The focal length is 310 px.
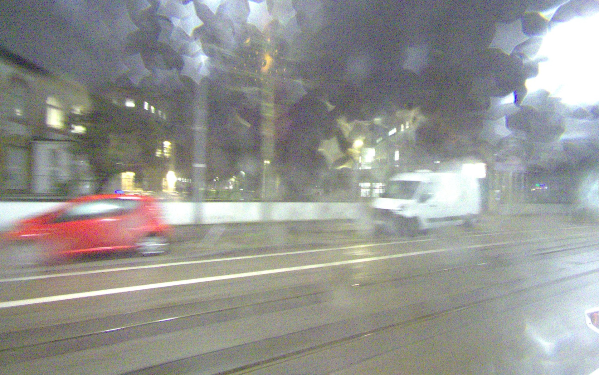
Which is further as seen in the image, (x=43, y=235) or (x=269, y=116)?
(x=269, y=116)

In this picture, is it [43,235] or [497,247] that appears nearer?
[43,235]

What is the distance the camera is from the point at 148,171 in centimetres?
1654

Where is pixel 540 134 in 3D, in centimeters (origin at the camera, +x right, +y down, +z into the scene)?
(3322, -734, 4277)

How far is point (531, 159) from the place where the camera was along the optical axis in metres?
38.8

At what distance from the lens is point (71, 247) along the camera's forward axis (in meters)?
6.60

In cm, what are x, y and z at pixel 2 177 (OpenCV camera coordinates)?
(-1528, -58, 1567)

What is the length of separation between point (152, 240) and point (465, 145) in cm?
4701

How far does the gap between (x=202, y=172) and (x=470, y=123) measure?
142 feet

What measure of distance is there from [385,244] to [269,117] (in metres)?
5.13

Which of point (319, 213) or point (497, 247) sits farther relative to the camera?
point (319, 213)

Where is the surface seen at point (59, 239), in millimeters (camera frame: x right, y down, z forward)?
(-5112, 1012, 6485)

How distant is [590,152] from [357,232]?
28.5m

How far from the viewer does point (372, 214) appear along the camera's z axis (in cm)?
1206

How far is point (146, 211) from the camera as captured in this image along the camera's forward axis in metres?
7.44

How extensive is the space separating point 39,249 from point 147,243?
6.52 ft

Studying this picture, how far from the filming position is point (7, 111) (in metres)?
16.4

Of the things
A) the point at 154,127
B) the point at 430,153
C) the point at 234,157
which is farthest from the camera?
the point at 430,153

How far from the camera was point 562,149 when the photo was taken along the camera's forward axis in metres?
46.2

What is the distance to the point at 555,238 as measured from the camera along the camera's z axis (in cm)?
1056

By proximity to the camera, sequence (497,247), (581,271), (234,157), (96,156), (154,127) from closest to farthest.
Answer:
(581,271) → (497,247) → (96,156) → (154,127) → (234,157)

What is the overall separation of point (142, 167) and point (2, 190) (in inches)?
330

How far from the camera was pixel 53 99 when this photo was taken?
19.5m
